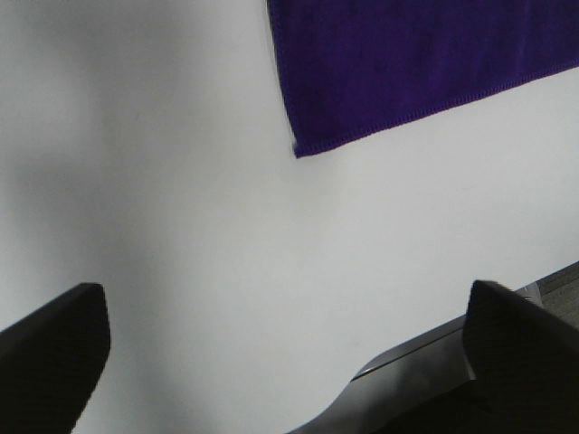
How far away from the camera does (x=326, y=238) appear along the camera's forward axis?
0.248 m

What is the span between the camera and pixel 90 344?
0.109 metres

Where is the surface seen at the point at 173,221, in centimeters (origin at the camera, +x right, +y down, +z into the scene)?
(-5.5, 1.1, 21.4)

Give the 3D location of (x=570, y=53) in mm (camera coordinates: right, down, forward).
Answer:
(177, -90, 283)

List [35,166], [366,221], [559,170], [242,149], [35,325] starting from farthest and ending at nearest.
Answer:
[559,170] > [366,221] > [242,149] > [35,166] > [35,325]

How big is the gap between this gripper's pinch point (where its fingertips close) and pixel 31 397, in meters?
0.060

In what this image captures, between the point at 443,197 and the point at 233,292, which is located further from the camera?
the point at 443,197

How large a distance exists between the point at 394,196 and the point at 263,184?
3.20 inches

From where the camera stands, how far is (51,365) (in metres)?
0.093

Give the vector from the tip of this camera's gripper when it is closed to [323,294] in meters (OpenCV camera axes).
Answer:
(0.020, 0.024, 0.135)

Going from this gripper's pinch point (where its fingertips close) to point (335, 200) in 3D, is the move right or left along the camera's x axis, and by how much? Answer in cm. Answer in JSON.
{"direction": "right", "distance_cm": 2.6}

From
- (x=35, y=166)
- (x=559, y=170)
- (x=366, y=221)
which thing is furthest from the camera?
(x=559, y=170)

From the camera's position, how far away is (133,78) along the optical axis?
0.637 feet

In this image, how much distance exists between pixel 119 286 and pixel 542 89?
0.894 ft

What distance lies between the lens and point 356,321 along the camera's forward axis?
26.9cm

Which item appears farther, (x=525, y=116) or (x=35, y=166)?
(x=525, y=116)

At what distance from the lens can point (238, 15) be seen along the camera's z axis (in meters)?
0.205

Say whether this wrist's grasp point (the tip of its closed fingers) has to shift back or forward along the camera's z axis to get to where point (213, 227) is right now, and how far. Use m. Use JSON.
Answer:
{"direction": "forward", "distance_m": 0.101}

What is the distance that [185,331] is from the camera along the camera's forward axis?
0.229 meters

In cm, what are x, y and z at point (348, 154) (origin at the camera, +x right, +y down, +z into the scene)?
(3.3, -2.3, 24.2)

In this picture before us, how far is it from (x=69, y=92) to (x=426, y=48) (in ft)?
0.587

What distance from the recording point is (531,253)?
0.314m

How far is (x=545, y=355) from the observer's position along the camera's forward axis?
8.9 centimetres

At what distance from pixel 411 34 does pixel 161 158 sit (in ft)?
0.475

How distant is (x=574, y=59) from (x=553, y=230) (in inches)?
4.53

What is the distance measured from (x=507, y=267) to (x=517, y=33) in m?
0.151

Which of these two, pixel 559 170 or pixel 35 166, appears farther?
pixel 559 170
